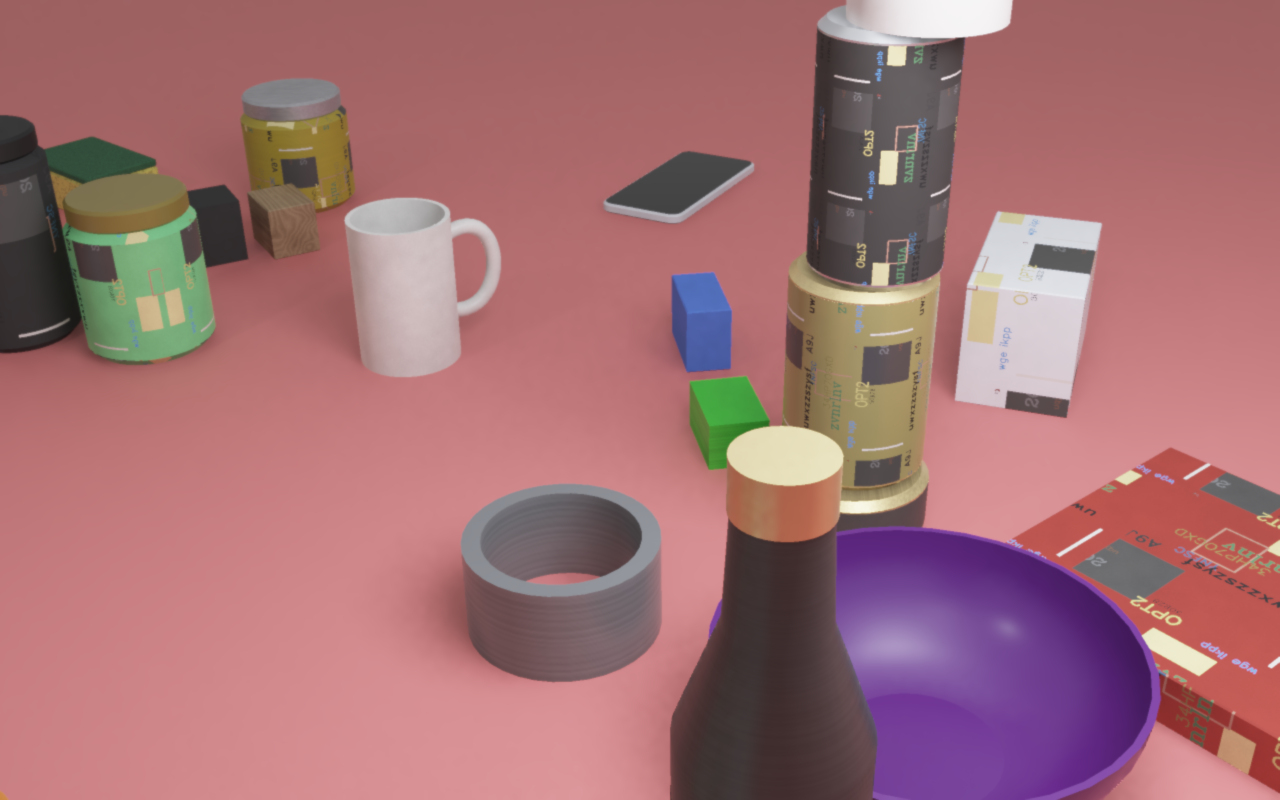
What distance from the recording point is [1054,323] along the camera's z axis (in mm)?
821

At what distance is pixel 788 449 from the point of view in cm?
36.5

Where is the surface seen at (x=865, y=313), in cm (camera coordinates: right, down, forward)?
(10.6, -4.1, 66.1)

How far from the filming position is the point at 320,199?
1158mm

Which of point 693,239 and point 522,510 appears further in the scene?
point 693,239

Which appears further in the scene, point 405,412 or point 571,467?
point 405,412

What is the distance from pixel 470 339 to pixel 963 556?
424 millimetres

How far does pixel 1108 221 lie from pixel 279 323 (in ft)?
2.144

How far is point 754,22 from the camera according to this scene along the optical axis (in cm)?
172.8

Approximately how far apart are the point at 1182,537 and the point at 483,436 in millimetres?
392

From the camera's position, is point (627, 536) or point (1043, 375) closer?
point (627, 536)

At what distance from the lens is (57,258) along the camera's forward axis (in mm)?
936

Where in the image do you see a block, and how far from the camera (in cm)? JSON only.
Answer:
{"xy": [283, 221], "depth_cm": 107.0}

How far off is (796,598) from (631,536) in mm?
317

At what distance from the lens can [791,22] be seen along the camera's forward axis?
1725 mm

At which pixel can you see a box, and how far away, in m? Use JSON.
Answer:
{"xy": [701, 322], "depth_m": 0.889}

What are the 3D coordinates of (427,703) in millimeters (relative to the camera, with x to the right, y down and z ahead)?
(-95, 136, 626)

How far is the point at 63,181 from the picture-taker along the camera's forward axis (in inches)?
45.58

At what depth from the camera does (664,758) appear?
1.948 ft
